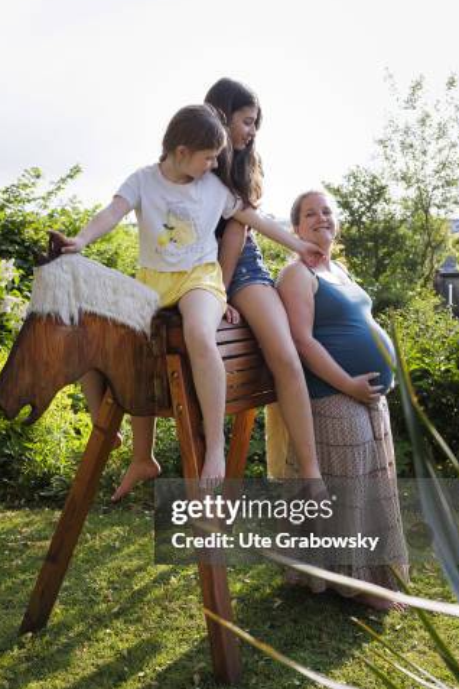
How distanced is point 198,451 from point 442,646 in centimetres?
215

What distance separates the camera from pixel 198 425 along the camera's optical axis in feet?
10.7

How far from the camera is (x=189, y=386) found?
10.7ft

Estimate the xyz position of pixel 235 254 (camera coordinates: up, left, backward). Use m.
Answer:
(0.39, -0.03, -3.74)

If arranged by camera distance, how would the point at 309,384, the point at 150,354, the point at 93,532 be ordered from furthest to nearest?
the point at 93,532 → the point at 309,384 → the point at 150,354

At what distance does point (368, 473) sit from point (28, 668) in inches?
66.4

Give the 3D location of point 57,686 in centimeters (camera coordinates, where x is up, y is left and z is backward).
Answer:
(-127, 64, -315)

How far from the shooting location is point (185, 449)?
322 cm

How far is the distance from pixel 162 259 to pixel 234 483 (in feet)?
5.02

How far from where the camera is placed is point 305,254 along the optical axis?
387 centimetres

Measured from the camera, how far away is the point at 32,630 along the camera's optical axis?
3.64 m

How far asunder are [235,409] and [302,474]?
1.34 ft

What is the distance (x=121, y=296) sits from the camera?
128 inches

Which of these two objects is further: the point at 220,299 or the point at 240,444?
the point at 240,444

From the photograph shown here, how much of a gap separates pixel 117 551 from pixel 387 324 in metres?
3.44

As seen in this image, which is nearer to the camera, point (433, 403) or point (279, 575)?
point (279, 575)

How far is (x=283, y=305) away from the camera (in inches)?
152

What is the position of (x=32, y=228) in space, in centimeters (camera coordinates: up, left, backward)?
(113, 193, -846)

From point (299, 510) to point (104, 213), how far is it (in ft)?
5.21

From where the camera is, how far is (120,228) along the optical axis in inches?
414

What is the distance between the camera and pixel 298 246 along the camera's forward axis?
12.5 ft

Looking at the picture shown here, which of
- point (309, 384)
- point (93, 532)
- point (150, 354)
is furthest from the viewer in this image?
point (93, 532)
